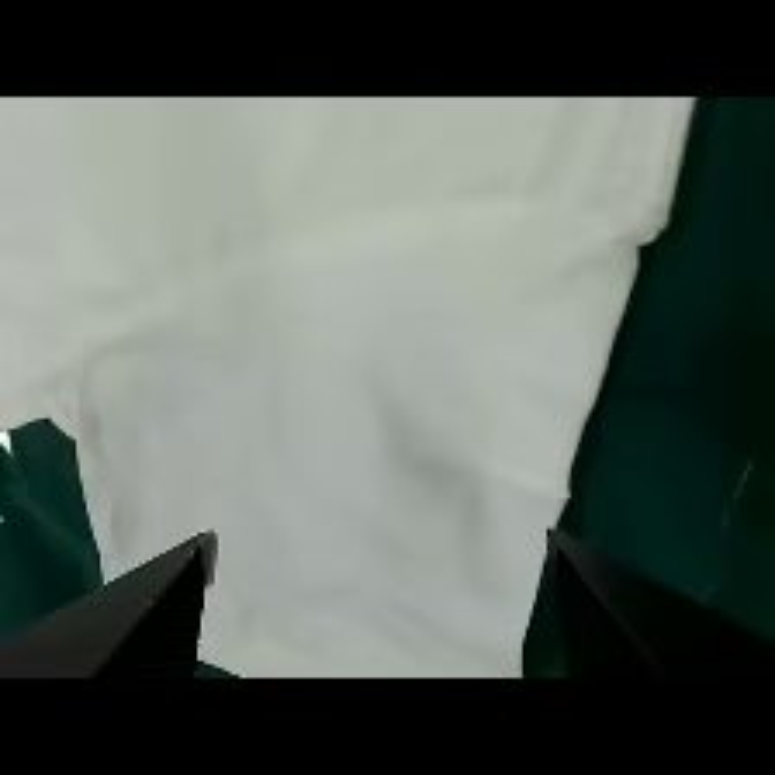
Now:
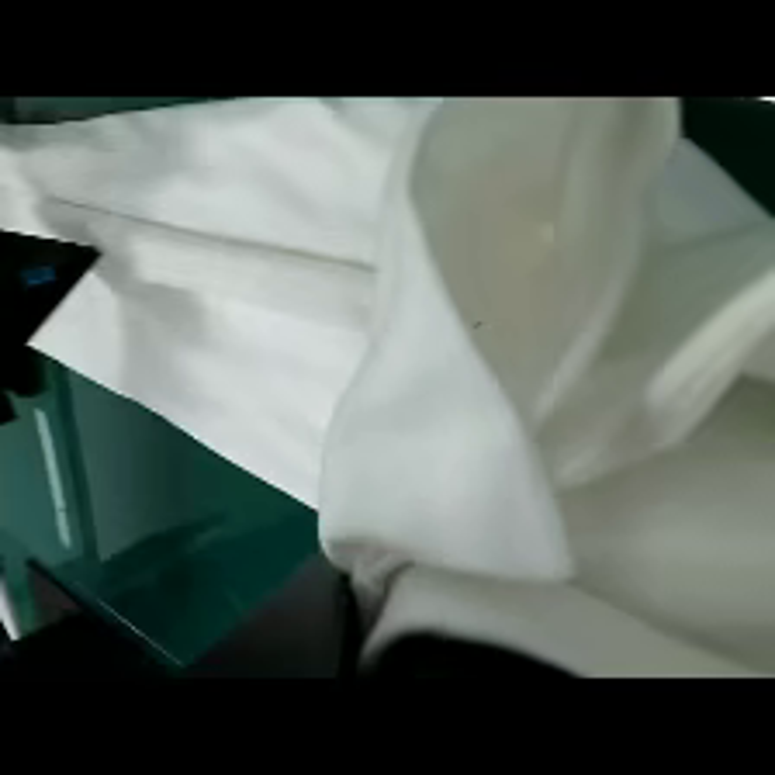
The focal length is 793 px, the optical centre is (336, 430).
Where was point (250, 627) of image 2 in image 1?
on the gripper
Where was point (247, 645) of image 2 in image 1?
on the gripper
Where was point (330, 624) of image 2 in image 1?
on the gripper
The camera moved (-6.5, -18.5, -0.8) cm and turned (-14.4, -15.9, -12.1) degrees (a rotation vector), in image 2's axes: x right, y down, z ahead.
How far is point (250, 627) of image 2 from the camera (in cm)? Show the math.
In image 1: it moves with the camera, so can't triangulate
Depth ~ 11.7 cm
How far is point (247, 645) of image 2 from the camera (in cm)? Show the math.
In image 1: it moves with the camera, so can't triangulate
Depth ~ 11.5 cm
